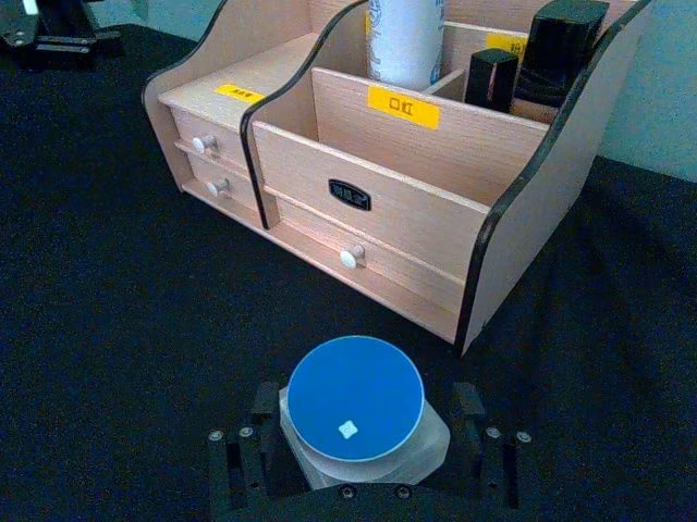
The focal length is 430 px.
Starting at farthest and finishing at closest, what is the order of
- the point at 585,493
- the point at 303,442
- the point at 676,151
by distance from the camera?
the point at 676,151 → the point at 585,493 → the point at 303,442

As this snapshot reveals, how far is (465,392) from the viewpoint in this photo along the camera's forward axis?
153mm

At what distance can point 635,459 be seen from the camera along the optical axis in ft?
0.63

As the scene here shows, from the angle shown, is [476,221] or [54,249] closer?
[476,221]

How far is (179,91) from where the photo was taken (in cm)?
32.3

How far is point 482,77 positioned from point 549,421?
0.599 feet

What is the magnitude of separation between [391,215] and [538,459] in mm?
136

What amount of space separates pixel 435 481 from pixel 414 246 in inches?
4.51

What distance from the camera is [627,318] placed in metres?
0.25

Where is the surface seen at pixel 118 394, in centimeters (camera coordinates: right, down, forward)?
(-12.6, 7.4, 23.6)

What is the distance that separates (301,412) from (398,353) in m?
0.04

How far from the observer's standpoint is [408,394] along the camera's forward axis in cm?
16.3

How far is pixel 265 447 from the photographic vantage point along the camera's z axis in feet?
0.43

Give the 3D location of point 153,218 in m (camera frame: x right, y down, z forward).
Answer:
(-0.158, -0.035, 0.349)

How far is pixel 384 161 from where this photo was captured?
285mm

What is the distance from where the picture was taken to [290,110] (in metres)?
0.28

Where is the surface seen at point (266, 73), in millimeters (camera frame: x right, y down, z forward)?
(-63, -149, 338)

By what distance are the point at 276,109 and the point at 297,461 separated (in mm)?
206

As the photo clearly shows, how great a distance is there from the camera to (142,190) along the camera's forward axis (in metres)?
0.38

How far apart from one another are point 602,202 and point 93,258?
1.264 feet

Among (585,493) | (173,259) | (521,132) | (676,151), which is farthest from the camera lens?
(676,151)

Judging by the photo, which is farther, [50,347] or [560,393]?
[50,347]

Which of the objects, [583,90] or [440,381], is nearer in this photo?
[583,90]
